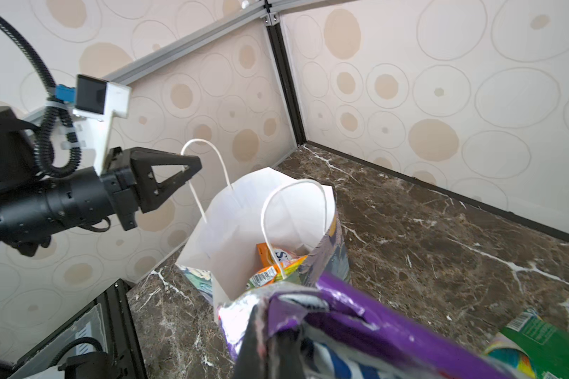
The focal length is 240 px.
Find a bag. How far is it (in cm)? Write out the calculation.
Pixel: (217, 261)
Endpoints: (195, 226), (333, 195)
Size in the image = √((333 - 195)² + (226 - 195)²) = 141 px
True size ≈ 19.3 cm
Depth = focal length · true size / size in the image = 240 · 19.3 / 141 = 32.9 cm
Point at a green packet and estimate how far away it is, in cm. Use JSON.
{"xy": [535, 348], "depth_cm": 31.1}
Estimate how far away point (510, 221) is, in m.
0.47
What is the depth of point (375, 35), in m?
0.51
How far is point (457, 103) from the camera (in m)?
0.47
